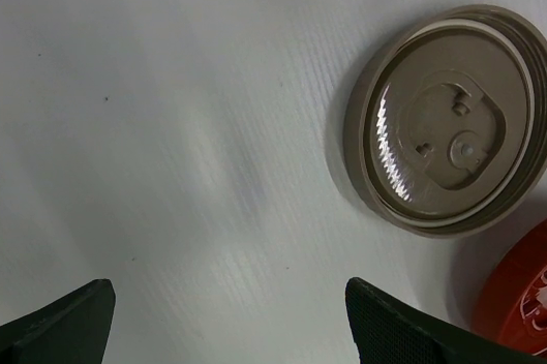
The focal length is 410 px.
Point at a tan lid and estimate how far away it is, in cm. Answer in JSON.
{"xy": [447, 141], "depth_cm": 21.9}
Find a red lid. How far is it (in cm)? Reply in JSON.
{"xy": [511, 313], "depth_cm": 21.3}
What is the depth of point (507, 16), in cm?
19.8
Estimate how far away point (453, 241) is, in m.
0.241
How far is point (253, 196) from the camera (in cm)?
21.3
